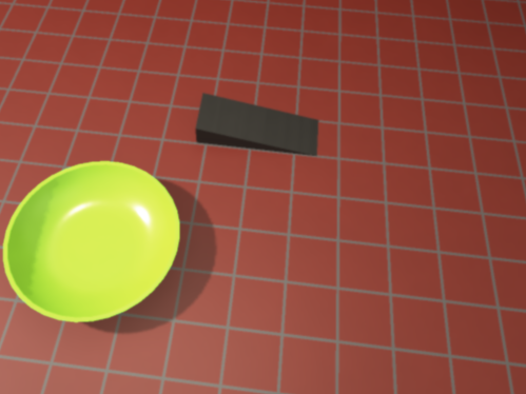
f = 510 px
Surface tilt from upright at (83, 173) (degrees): 37 deg
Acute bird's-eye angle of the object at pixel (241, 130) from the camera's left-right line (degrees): 5 deg
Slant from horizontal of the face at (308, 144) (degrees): 11 deg
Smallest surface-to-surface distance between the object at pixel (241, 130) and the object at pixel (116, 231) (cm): 6.6 cm
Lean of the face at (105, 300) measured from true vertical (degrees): 55 deg
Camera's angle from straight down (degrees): 29 deg
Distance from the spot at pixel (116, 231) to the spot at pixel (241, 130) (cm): 15.1 cm
